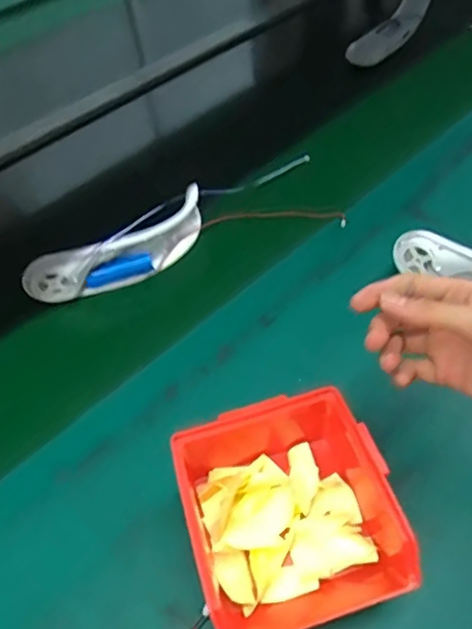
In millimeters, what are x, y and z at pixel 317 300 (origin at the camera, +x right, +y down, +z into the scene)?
(74, -13, 511)

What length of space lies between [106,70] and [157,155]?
0.354 m

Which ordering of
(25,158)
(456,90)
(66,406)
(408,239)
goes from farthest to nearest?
(25,158) → (456,90) → (66,406) → (408,239)

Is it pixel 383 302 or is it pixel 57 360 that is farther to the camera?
pixel 57 360

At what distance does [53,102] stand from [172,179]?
1.615ft

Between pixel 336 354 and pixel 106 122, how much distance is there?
5.327ft

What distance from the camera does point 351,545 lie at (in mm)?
370

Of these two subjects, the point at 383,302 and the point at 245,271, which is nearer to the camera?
the point at 383,302

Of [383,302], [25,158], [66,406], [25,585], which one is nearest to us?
[383,302]

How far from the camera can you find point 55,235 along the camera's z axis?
2.108m

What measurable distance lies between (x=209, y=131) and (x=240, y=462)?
1.786 metres

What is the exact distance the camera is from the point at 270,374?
499 mm

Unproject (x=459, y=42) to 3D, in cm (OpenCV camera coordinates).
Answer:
(35.6, -43.3, 89.8)

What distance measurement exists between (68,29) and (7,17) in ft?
0.532

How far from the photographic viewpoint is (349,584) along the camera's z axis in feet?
1.160

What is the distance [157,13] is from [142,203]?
0.662 meters

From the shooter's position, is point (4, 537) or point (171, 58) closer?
point (4, 537)

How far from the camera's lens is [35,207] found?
1994 millimetres

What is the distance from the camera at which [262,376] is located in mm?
498

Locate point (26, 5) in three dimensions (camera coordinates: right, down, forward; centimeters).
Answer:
(-56.3, -83.0, 153.1)

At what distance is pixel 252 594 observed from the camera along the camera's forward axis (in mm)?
353

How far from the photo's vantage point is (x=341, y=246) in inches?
21.01

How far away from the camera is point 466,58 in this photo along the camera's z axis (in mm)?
918
